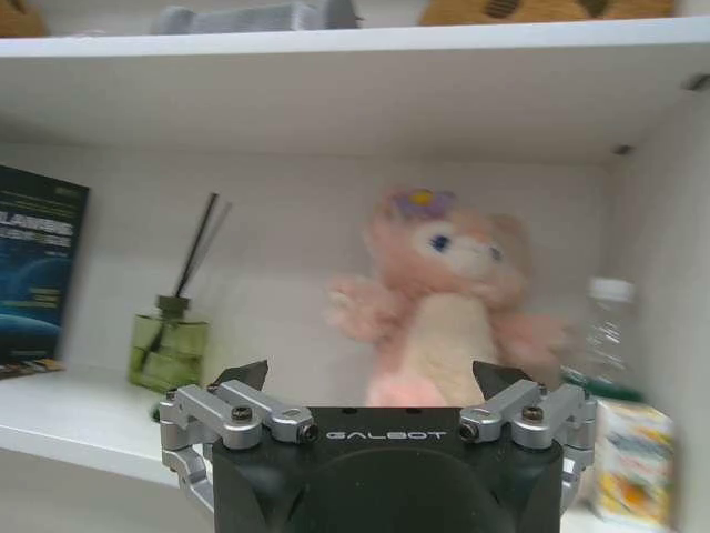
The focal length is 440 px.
Estimate how far from the lens pixel 72,141 is. Round it.
Answer:
about 61 centimetres
Estimate how far from the lens pixel 382,293 is. Round it.
Answer:
about 41 centimetres
Estimate how far from the lens pixel 511,335 is. Round it.
Answer:
about 40 centimetres
Estimate how far from the lens pixel 386,393 is. Round it.
Answer:
about 33 centimetres
